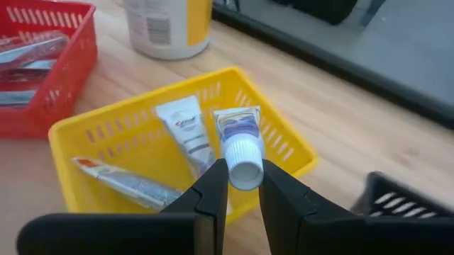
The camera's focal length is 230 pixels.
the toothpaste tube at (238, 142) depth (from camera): 104 mm
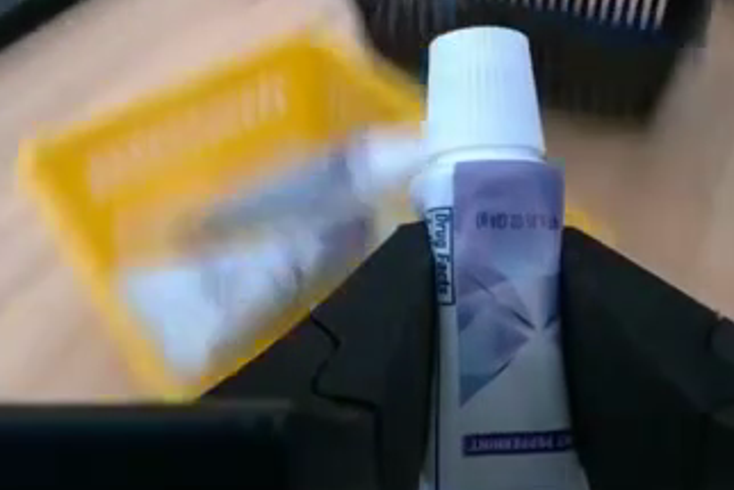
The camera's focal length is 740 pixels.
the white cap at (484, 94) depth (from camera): 105 mm
